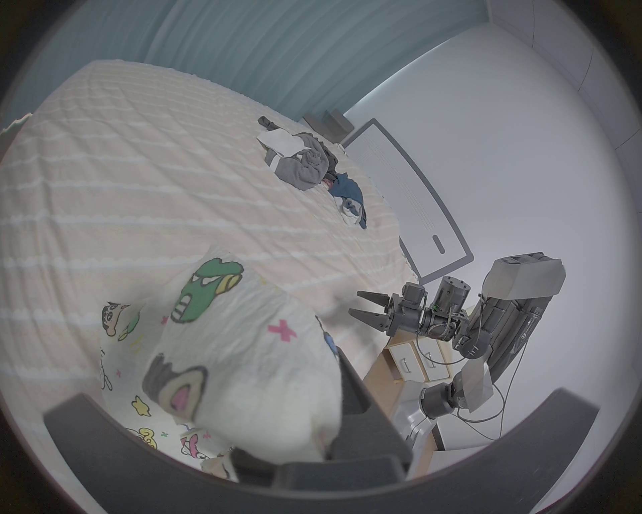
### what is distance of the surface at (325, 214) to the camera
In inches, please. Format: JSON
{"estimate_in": 25.6}

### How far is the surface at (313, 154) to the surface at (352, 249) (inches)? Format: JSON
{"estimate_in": 16.0}

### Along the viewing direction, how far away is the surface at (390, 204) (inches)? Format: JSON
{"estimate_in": 52.3}

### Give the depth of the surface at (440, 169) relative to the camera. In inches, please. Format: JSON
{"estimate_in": 42.6}

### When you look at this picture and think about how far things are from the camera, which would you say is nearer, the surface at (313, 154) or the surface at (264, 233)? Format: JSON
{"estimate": "surface at (264, 233)"}

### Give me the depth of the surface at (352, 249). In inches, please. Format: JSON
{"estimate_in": 26.1}

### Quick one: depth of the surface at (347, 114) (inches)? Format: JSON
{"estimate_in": 59.0}

